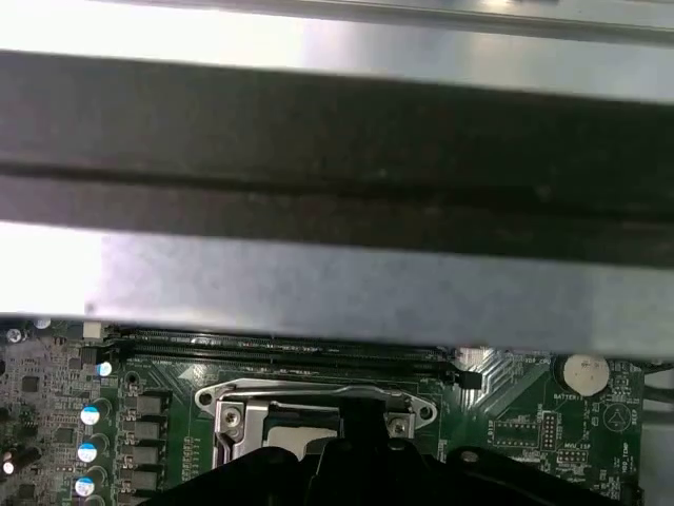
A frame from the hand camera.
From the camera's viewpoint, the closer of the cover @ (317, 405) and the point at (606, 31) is the cover @ (317, 405).
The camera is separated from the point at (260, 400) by 6.8 inches.
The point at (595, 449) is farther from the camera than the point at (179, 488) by 3.2 inches.
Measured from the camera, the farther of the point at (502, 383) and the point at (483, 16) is the point at (483, 16).
